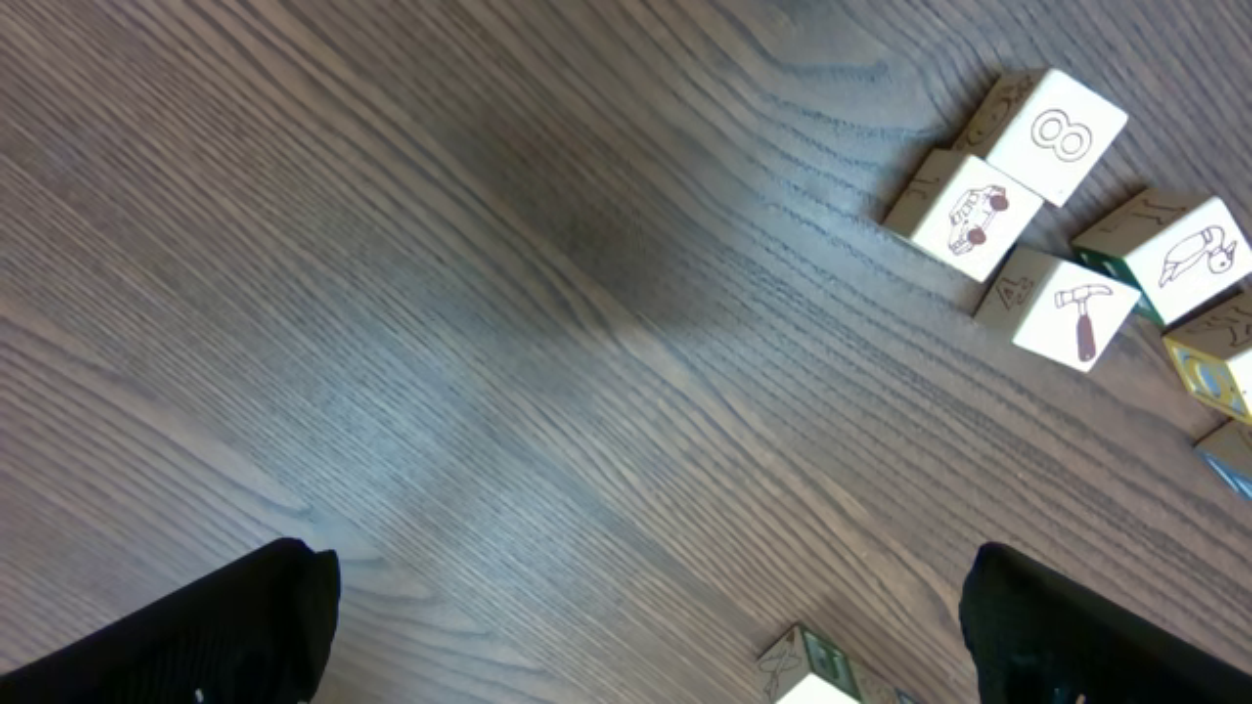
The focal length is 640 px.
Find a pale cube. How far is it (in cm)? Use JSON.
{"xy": [1045, 126], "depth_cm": 18.8}
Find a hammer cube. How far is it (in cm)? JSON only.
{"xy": [1053, 306], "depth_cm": 20.7}
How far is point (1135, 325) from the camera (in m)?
0.239
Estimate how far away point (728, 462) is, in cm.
26.4
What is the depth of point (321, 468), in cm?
27.1
